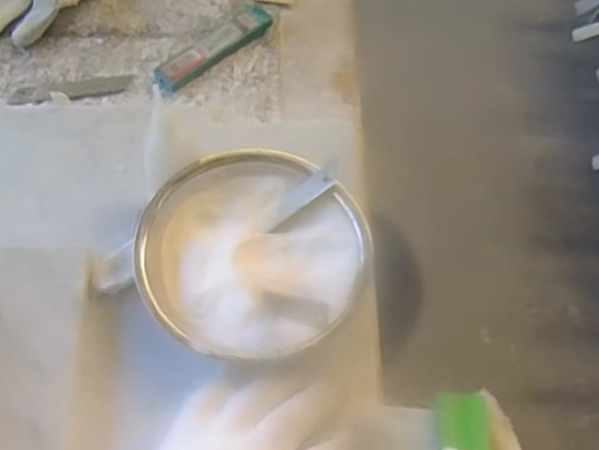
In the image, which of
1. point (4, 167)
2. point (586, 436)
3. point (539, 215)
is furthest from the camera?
point (539, 215)

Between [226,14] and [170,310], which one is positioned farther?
[226,14]

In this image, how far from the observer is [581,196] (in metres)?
1.43

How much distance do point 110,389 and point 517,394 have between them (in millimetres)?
991

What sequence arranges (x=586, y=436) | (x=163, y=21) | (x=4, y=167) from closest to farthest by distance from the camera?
(x=4, y=167)
(x=163, y=21)
(x=586, y=436)

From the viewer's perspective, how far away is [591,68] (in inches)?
58.66

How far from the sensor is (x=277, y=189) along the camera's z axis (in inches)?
17.29

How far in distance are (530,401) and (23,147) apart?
1.05 meters

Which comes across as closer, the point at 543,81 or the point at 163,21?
the point at 163,21

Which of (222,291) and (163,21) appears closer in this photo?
(222,291)

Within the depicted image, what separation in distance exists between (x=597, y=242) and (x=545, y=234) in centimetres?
11.5

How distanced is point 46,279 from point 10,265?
2.6 centimetres

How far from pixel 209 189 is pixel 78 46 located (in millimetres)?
208

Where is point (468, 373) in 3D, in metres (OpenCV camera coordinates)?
(0.328, 0.292, 1.217)

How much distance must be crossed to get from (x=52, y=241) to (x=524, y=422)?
103.0 centimetres

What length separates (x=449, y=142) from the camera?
1.63 metres

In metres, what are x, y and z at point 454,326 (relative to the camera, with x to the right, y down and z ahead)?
(0.314, 0.208, 1.271)

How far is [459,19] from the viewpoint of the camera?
164.2 cm

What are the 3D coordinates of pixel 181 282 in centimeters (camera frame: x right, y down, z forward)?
(-7.8, 3.8, 39.7)

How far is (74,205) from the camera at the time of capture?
0.44 metres

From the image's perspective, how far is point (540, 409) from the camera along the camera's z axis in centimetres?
117.6

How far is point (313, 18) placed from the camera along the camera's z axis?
0.56m

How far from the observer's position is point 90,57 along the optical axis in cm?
52.6
